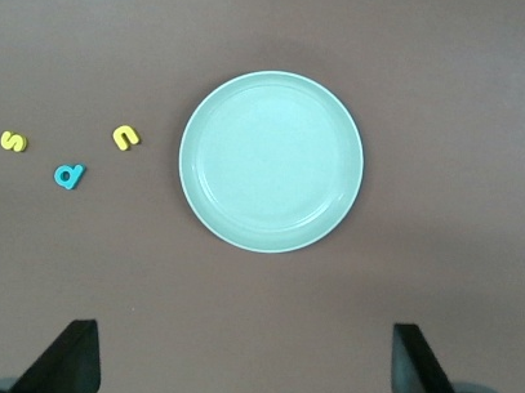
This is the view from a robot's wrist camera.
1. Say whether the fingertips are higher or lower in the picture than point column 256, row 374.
higher
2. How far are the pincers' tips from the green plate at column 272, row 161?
40.0 centimetres
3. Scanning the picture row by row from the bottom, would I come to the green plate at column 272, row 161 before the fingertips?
no
